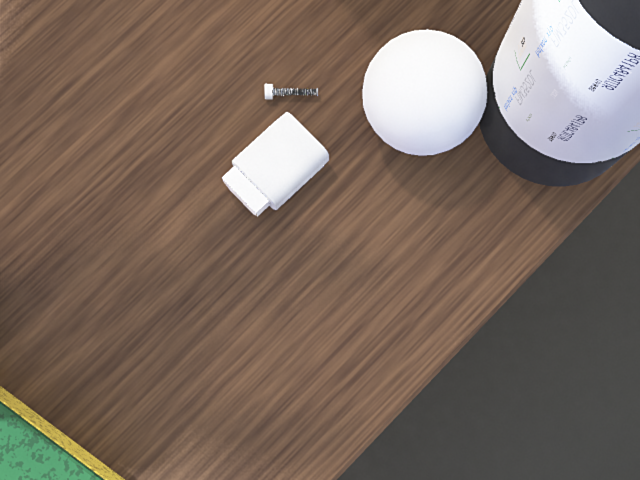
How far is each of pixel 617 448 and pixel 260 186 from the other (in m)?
0.767

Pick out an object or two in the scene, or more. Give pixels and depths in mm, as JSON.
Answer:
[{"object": "ball", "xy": [424, 92], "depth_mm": 355}, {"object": "bolt", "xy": [272, 91], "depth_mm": 408}]

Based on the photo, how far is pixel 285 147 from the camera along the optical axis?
389mm

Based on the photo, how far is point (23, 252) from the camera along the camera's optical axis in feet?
1.312

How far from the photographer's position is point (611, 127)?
31.8cm

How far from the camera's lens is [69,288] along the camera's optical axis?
15.60 inches

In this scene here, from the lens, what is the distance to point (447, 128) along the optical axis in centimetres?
36.3

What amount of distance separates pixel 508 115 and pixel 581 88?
0.219 feet

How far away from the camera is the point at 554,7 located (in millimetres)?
278

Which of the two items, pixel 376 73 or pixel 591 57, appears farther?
pixel 376 73

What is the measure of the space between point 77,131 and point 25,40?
0.184 ft

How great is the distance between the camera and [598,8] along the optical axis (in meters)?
0.253

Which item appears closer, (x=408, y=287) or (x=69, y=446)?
(x=69, y=446)

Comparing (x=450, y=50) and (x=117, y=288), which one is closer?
(x=450, y=50)

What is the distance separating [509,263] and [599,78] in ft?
0.428

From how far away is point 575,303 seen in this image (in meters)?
1.027

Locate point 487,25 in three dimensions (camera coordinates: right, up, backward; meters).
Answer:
(0.084, 0.108, -0.420)

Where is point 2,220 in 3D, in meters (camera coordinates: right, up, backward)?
(-0.153, 0.009, -0.403)
